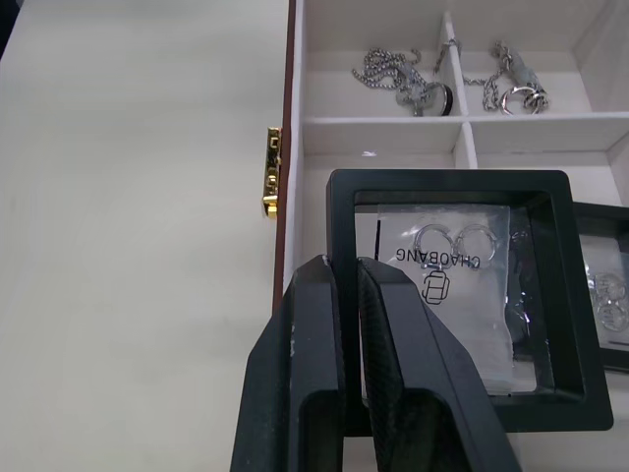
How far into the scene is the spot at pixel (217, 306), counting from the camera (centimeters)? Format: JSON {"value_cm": 17.4}
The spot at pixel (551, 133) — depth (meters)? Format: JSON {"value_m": 0.179}
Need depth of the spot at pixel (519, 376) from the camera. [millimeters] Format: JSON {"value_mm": 107}
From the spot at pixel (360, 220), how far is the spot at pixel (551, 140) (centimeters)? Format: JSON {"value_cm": 13.0}
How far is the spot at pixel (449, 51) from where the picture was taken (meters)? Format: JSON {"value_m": 0.192}
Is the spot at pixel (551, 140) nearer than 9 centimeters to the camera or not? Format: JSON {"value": false}
